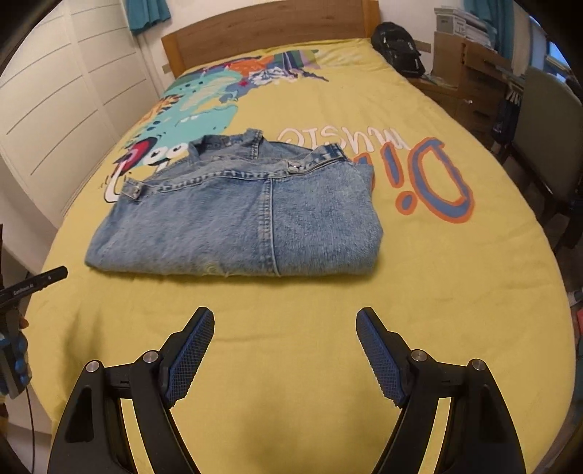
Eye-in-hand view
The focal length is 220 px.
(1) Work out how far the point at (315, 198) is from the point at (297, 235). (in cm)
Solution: 7.9 cm
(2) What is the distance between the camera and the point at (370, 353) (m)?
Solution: 0.094 m
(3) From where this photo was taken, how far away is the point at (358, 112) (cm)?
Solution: 49.1 cm
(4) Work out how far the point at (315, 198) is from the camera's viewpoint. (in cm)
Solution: 29.2 cm
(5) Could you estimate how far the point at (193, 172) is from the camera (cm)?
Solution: 36.5 cm
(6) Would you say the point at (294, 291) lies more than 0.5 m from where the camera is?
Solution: No
